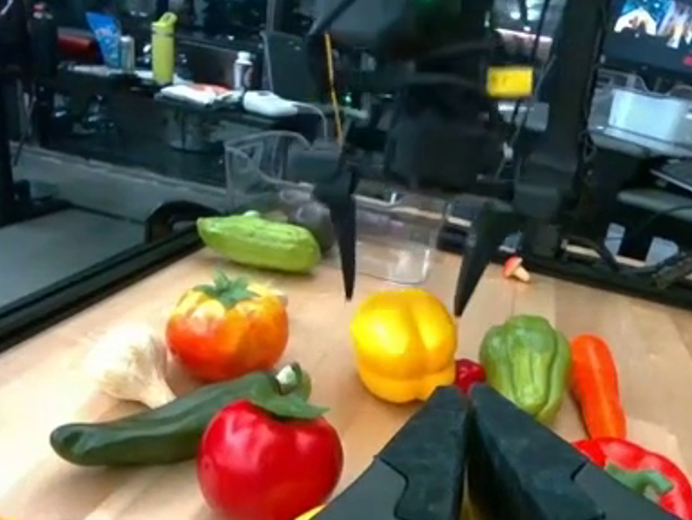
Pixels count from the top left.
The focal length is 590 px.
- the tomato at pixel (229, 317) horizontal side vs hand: left
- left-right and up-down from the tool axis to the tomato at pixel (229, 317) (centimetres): 13 left, 8 down
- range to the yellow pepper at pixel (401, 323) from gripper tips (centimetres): 30
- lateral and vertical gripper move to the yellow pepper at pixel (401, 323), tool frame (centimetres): 2 left, 9 down
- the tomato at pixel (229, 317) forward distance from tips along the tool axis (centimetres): 27
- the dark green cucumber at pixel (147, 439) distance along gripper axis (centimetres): 18
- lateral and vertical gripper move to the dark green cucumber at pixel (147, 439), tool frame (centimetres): 15 left, 12 down
